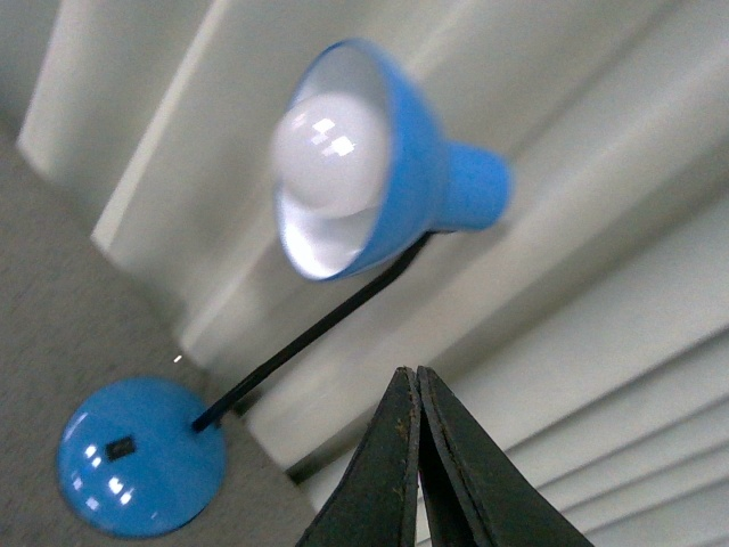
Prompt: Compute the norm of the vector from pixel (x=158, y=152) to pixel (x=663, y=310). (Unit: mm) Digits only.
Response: 433

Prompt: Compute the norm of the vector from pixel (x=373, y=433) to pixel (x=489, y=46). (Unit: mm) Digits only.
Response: 297

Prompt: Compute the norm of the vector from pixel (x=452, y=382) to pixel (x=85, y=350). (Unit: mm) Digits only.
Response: 346

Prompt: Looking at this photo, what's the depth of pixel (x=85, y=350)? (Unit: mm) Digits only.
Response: 427

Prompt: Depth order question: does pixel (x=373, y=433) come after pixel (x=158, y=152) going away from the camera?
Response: No

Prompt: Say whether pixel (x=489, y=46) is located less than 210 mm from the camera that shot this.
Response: No

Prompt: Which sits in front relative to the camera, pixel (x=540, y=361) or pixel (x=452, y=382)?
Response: pixel (x=540, y=361)

